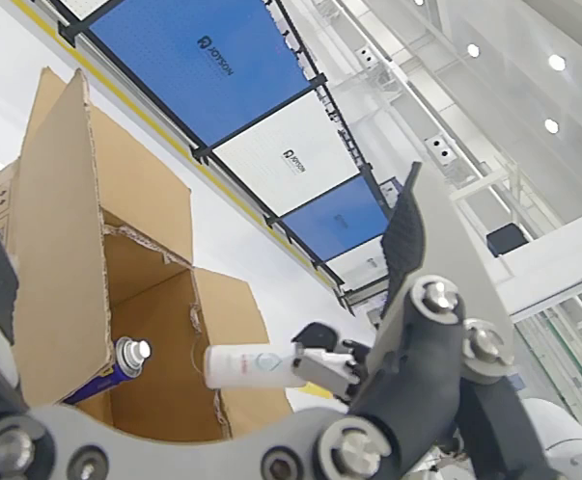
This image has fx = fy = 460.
**What depth does the camera see pixel (428, 56) at?
(A) 12.91 metres
(B) 7.45 metres
(C) 4.30 metres**
(B) 7.45 metres

**If I'm looking through this camera, how far away is pixel (358, 91)?
(A) 7.01 metres
(B) 4.07 metres
(C) 2.37 metres**
(A) 7.01 metres

**How far is pixel (565, 91) from me, looking through this camera?
(A) 11.56 metres
(B) 6.23 metres
(C) 3.36 metres
(D) 1.81 metres**
(B) 6.23 metres

**Could you estimate how far pixel (350, 86) is from the camera?
(A) 11.86 metres
(B) 4.10 metres
(C) 6.97 metres**
(C) 6.97 metres

**Is pixel (149, 415) farther from the camera than pixel (230, 199), or is it the other way around?
(A) pixel (230, 199)
(B) pixel (149, 415)**
(A) pixel (230, 199)

**Does pixel (129, 475) fall at a range of less than 0.09 metres from the camera?
(A) Yes
(B) No**
(A) Yes

